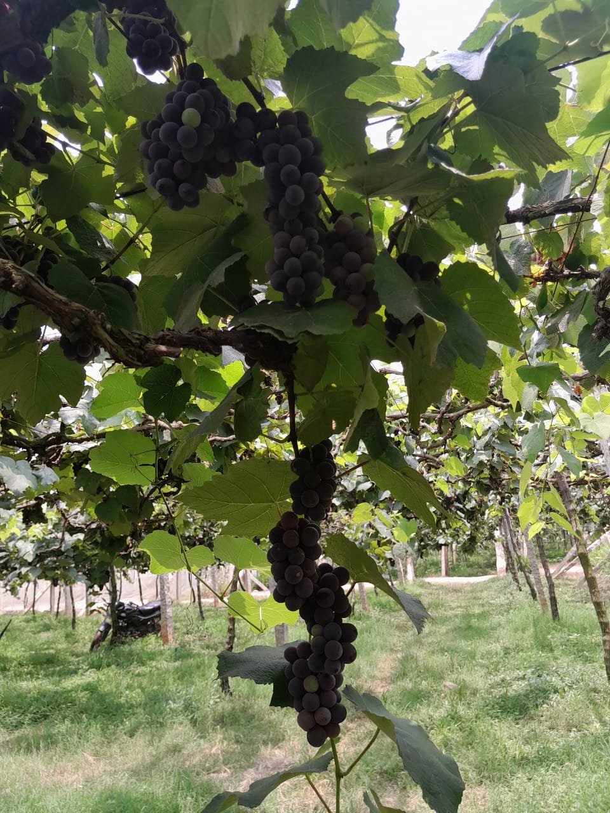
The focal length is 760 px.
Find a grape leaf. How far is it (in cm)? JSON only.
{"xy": [298, 319], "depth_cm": 71.4}
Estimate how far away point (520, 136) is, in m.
0.857
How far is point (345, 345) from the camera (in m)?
0.891
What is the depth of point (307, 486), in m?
0.894
